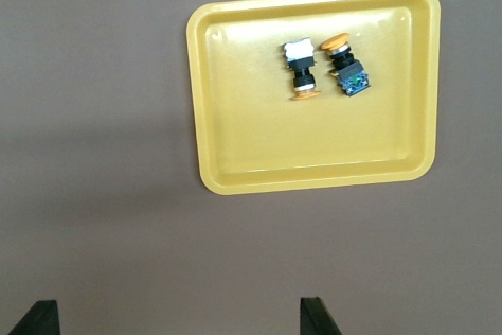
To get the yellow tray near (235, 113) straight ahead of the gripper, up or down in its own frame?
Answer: up
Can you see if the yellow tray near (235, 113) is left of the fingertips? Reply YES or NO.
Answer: NO
